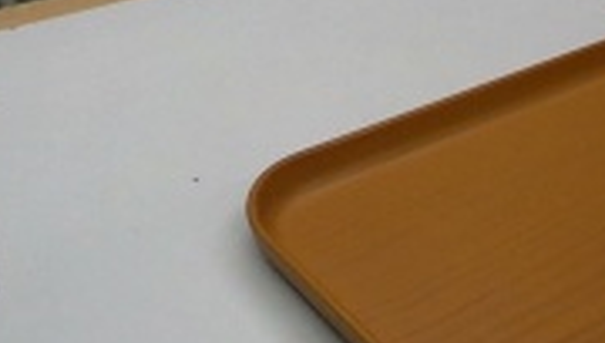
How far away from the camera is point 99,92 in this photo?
0.34 metres

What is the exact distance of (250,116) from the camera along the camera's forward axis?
31.0 centimetres

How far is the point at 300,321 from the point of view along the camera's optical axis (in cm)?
20.7

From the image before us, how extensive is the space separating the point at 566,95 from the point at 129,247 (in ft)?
0.63

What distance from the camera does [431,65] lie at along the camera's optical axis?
1.140 ft

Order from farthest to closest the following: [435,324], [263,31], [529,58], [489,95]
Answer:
[263,31], [529,58], [489,95], [435,324]

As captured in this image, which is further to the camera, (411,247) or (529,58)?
(529,58)

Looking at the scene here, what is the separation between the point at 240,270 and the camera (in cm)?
22.6

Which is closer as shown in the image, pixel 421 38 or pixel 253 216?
pixel 253 216

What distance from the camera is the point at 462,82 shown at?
0.33 meters

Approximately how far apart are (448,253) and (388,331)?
0.129ft

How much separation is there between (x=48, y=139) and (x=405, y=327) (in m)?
0.18

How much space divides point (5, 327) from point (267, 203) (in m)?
0.09

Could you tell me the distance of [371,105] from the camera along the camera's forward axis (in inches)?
12.38

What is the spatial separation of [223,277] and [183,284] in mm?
12

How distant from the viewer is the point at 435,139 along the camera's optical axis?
0.28 m

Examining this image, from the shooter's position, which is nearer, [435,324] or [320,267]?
[435,324]

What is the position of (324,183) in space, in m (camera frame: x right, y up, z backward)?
(0.008, -0.004, -0.258)

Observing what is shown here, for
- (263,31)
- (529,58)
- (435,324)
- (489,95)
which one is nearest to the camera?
(435,324)

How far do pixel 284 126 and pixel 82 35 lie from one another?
158 mm

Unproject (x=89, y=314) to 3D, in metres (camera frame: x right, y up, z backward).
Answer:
(-0.063, -0.042, -0.212)

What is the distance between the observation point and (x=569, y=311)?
203mm

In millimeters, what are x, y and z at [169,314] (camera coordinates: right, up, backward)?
(-39, -41, -211)
